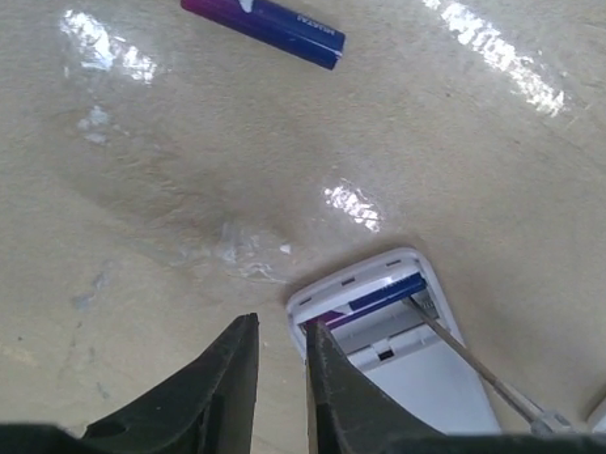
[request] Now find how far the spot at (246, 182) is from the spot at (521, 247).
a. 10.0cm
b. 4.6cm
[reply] a
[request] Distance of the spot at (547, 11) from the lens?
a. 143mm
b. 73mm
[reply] a
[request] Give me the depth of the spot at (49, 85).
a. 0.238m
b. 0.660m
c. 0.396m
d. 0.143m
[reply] d
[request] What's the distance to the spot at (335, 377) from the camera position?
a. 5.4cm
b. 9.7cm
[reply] b
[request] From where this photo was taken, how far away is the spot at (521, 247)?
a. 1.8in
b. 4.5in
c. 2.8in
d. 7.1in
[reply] d
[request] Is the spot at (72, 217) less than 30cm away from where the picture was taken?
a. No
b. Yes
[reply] b
